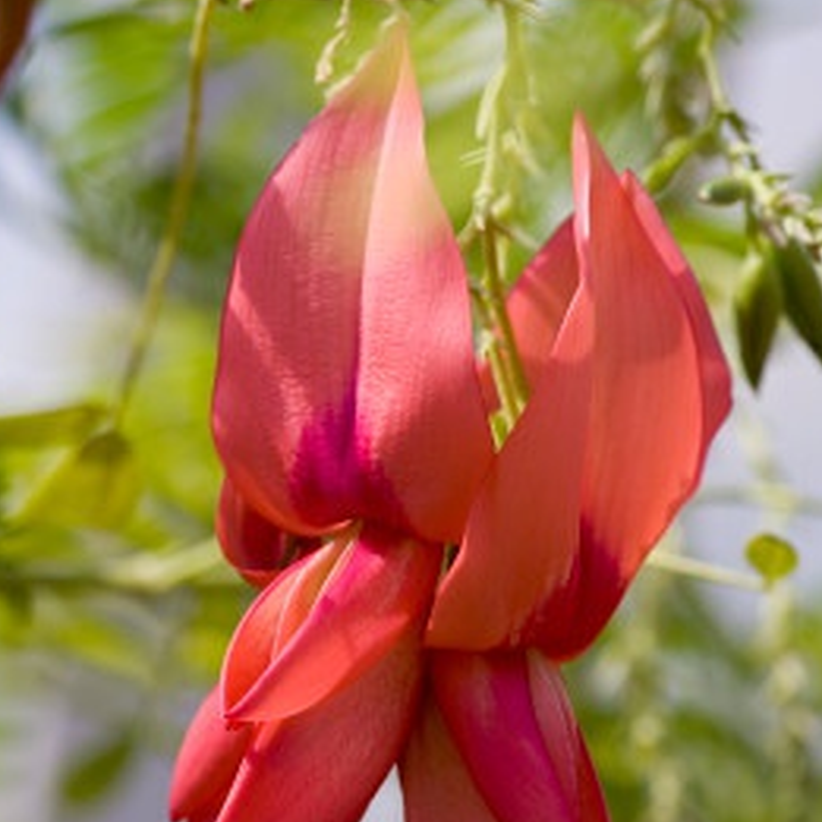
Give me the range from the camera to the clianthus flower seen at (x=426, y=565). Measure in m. about 0.296 meters
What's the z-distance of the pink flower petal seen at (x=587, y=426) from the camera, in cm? about 28.8 centimeters
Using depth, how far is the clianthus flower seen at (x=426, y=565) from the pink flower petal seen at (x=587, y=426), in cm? about 1.9 centimeters
